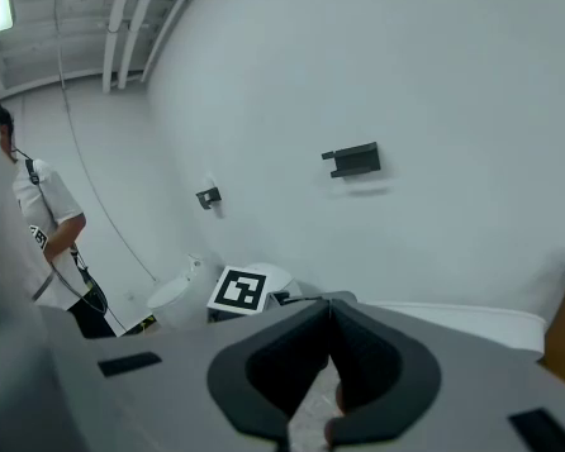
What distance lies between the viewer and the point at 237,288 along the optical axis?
0.743 feet

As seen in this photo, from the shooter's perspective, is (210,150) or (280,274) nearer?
(280,274)

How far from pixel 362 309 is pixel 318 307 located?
0.93 inches

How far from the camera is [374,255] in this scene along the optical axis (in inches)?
28.50

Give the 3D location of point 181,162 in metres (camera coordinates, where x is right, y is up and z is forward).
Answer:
(-0.901, 0.531, 1.605)

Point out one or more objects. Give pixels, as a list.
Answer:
- person (41, 238)

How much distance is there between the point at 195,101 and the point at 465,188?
1.55 metres

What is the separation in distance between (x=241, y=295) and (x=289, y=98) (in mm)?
750

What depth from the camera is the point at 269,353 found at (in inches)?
2.75

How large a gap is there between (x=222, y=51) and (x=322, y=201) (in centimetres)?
98.2

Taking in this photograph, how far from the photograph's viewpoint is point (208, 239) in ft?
6.02

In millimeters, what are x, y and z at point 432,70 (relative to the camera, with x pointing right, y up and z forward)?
(393, 439, 321)

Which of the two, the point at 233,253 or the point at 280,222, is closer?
the point at 280,222

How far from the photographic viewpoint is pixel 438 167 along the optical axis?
43.0cm

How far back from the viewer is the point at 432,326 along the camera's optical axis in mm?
63

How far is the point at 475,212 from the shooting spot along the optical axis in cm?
39.7

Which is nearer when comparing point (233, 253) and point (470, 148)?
point (470, 148)

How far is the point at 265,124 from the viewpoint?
820mm
